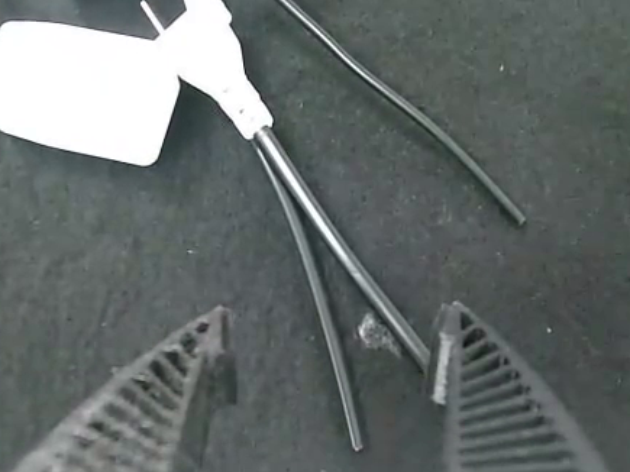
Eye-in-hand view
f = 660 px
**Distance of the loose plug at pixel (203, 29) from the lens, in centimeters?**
18.4 cm.

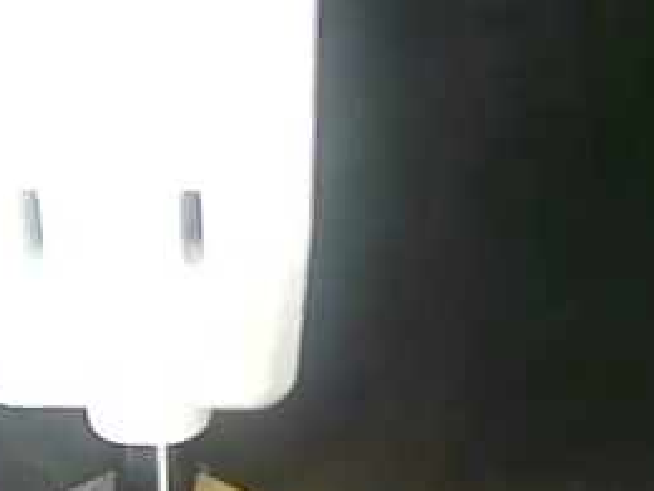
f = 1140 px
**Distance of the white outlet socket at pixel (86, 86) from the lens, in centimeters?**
8.4 cm.

